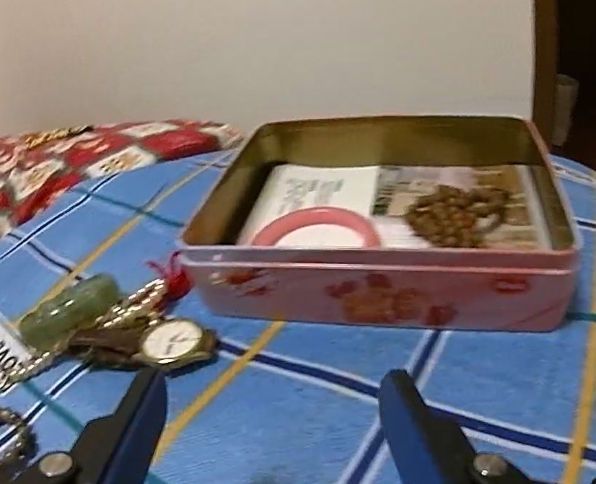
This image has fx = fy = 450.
Prompt: Distance from camera to the watch @ (172,340): does it exceed 300 millimetres?
Response: No.

Prompt: What's the spatial distance between the spot at (535,194) and the tin @ (389,293)? I need it in millimeters. Tell me briefly.
Response: Estimated: 141 millimetres.

Prompt: Need the closer of the spot at (6,379) and the spot at (192,425) to the camera. Tell me briefly.
Response: It's the spot at (192,425).

Prompt: dist the spot at (359,76) to the watch @ (172,340)? I need it in millimeters. Tell me briefly.
Response: About 1225 millimetres apart.

Prompt: Could you tell me how far apart the spot at (6,379) and the spot at (192,425) really are? I need it in millimeters. Tell me briefly.
Response: It comes to 127 millimetres.

Prompt: which one is more distant the tin @ (389,293) or the spot at (359,76)
Tell me briefly.
Response: The spot at (359,76) is the farther one.

Prompt: Camera-to-spot at (313,68) range? I need it in millimeters. Tell me briefly.
Response: It's roughly 1319 millimetres from the lens.

Prompt: Let me know the depth of the spot at (535,194). I need it in millimeters. Tell me briefly.
Response: 261 millimetres.

